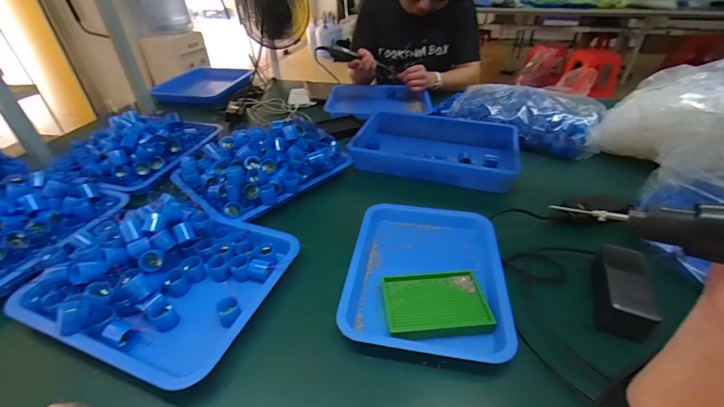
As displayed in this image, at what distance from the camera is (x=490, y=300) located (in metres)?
0.47

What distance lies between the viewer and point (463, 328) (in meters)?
0.44

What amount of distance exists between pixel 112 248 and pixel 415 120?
0.76 metres

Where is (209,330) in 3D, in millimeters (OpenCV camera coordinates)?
(-207, 173, 446)

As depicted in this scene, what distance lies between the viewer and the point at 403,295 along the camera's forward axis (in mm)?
472

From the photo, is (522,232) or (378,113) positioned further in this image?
(378,113)

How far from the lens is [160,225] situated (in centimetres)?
52.2

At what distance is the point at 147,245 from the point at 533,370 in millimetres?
565

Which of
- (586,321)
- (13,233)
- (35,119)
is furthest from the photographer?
(35,119)

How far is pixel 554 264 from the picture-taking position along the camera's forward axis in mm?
521

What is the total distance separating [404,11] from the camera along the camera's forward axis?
3.782 ft

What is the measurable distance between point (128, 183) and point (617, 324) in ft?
2.93

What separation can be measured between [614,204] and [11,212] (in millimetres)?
1032

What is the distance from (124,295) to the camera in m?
0.45

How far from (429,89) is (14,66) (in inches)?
88.91

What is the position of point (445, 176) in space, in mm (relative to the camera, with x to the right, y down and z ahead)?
(186, -61, 729)

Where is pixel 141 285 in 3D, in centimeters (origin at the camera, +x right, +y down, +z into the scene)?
(-30.6, 11.3, 45.7)

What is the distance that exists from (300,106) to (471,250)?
79.6 cm

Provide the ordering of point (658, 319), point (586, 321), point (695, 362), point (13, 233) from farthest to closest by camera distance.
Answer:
point (13, 233), point (586, 321), point (658, 319), point (695, 362)

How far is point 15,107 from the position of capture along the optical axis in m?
0.72

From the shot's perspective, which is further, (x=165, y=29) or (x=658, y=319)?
(x=165, y=29)

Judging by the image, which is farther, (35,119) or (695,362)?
(35,119)

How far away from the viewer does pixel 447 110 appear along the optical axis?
98.8 cm
